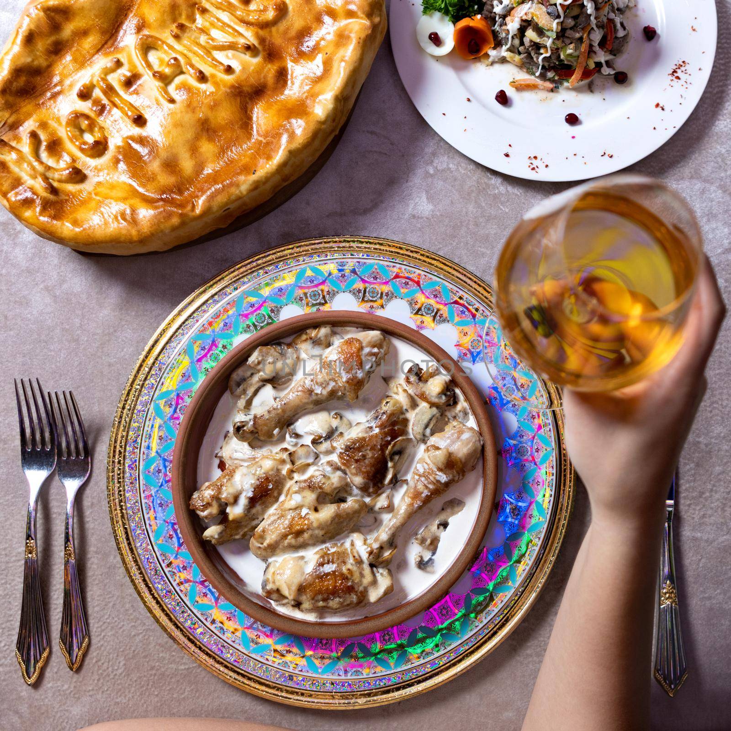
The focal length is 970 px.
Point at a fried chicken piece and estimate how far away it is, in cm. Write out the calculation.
Position in the image: (320, 384)
Edges: (240, 438), (387, 339)
Apparent size = sqrt((387 - 240)**2 + (438 - 339)**2) = 177 px
Actual size ~ 11.3 cm
Depth = focal length * actual size / apparent size = 970 * 11.3 / 177 = 61.9 cm
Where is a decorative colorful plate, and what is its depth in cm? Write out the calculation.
Position in the image: (393, 648)
Edges: (257, 256), (407, 691)
Apparent size = sqrt((407 - 257)**2 + (691 - 256)**2) = 460 px
Actual size ~ 30.0 cm
Depth = focal length * actual size / apparent size = 970 * 30.0 / 460 = 63.3 cm
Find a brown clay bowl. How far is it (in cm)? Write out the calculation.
Position in the image: (189, 482)
Edges: (172, 477), (494, 486)
Apparent size = sqrt((494 - 172)**2 + (486 - 477)**2) = 322 px
Actual size ~ 20.4 cm
Depth = focal length * actual size / apparent size = 970 * 20.4 / 322 = 61.5 cm
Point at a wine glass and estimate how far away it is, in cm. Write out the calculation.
Position in the image: (592, 291)
Edges: (504, 394), (673, 192)
Apparent size = sqrt((673 - 504)**2 + (394 - 192)**2) = 263 px
Actual size ~ 13.0 cm
Depth = focal length * actual size / apparent size = 970 * 13.0 / 263 = 47.9 cm
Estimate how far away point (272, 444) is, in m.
0.633
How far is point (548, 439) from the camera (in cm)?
62.6
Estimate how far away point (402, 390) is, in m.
0.624
